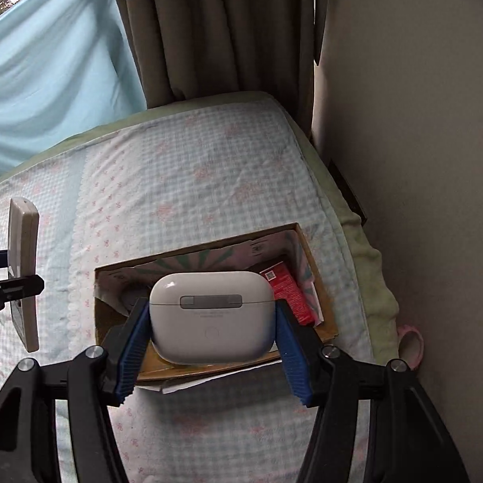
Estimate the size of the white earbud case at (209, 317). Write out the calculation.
True size: about 5.5 cm
Endpoints: (150, 319), (274, 316)
Size in pixels = sqrt((274 - 150)^2 + (319 - 316)^2) = 124 px
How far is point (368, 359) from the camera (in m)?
0.298
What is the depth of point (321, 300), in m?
0.283
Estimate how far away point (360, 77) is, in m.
0.416
